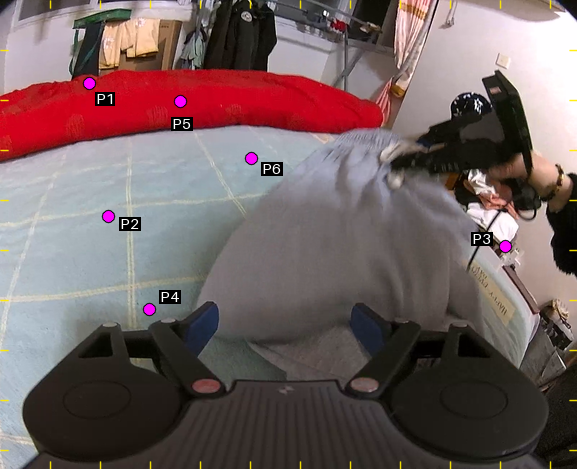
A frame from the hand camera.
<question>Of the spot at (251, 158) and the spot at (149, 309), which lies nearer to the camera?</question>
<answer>the spot at (149, 309)</answer>
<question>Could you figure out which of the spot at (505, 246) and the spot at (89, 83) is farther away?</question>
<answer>the spot at (505, 246)</answer>
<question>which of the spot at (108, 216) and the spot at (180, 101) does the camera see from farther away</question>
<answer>the spot at (180, 101)</answer>
